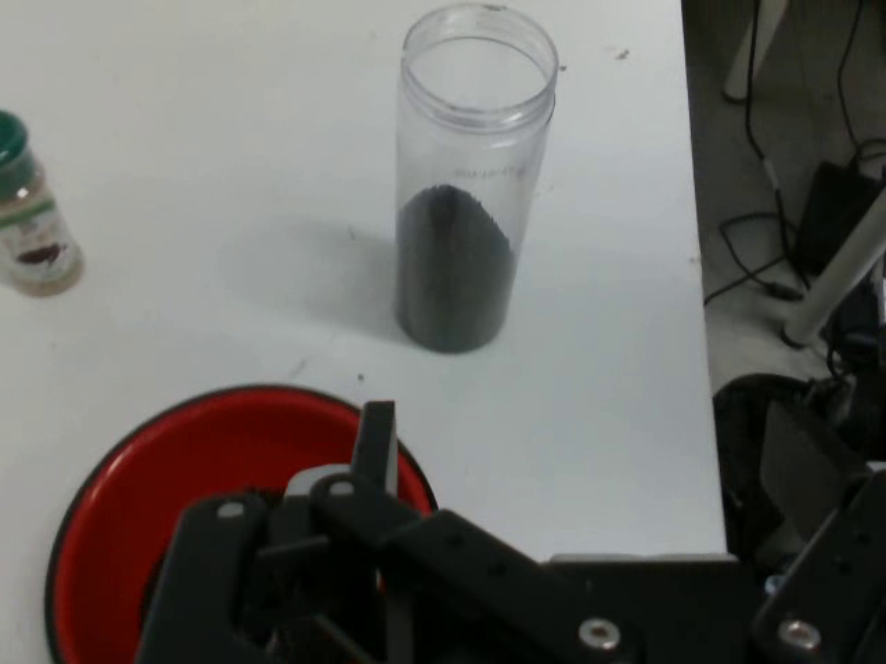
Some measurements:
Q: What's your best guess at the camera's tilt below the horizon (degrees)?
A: Roughly 59 deg
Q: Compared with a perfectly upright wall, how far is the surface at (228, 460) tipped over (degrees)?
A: Roughly 30 deg
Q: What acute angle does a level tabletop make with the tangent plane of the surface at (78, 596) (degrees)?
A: Roughly 69 deg
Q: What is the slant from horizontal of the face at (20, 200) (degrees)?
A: Roughly 89 deg
